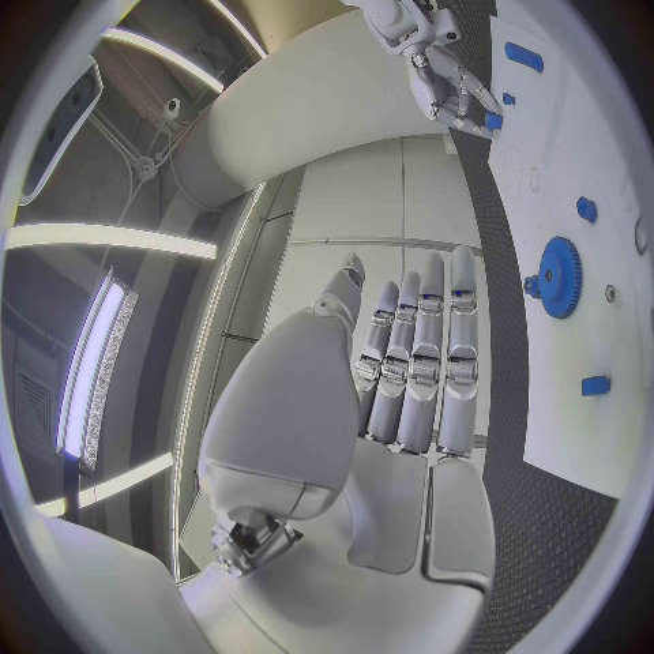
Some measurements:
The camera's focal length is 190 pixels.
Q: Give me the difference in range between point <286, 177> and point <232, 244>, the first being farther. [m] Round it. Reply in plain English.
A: 0.3 m.
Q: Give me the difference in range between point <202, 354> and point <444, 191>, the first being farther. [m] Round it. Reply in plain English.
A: 0.4 m.
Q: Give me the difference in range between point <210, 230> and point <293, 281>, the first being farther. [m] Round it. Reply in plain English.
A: 0.4 m.
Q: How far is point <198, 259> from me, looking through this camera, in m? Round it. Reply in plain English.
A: Close to 1.5 m.
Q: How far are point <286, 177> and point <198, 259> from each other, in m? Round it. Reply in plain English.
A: I'd say 1.2 m.
